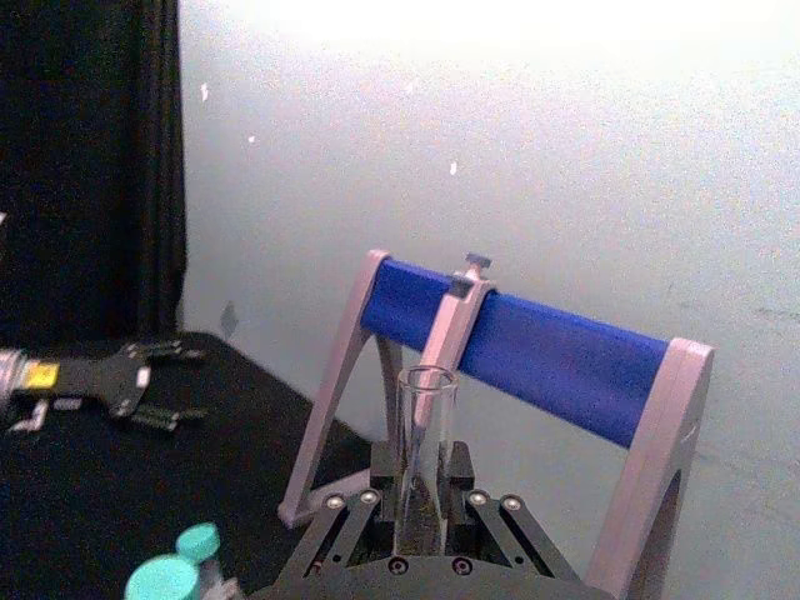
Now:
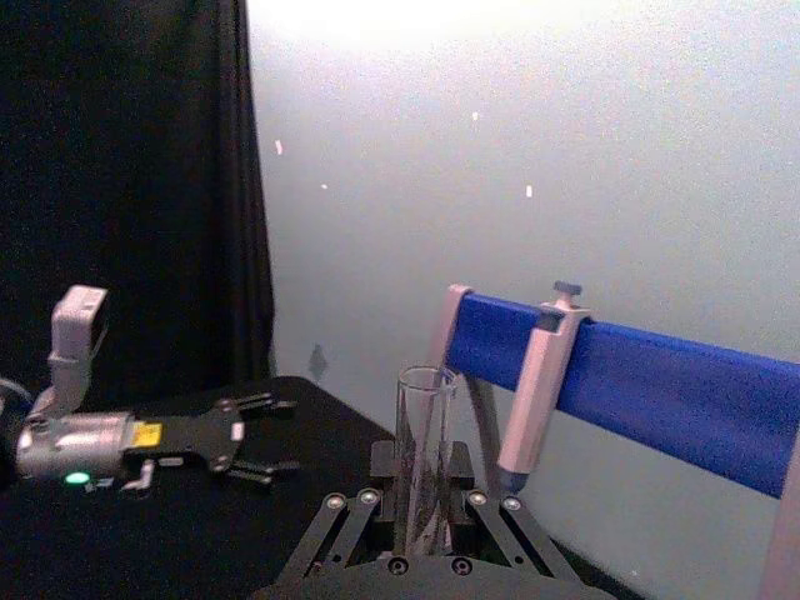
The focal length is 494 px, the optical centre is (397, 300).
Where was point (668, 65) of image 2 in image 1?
[586, 68]
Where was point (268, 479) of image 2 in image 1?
[172, 426]
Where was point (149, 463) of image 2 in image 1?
[42, 404]
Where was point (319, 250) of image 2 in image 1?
[240, 204]
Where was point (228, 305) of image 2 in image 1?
[135, 252]
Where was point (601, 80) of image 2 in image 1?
[529, 72]
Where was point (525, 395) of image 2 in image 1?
[432, 356]
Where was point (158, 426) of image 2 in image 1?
[53, 367]
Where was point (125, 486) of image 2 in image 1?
[14, 427]
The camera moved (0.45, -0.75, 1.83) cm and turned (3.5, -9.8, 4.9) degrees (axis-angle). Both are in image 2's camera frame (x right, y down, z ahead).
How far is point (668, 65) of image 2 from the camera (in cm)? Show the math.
Same point in image 1: (586, 68)
Lens distortion: small
Without the rotation = (586, 68) rotated by (-3.5, 9.8, -4.9) degrees = (662, 67)
Parallax in x = 662 - 668 = -6 px, too small to triangulate
Depth ≈ 38.2 cm
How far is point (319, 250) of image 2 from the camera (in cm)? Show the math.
Same point in image 1: (240, 204)
Lens distortion: small
Without the rotation = (240, 204) rotated by (-3.5, 9.8, -4.9) degrees = (324, 248)
Parallax in x = 324 - 319 = 5 px, too small to triangulate
Depth ≈ 89.3 cm
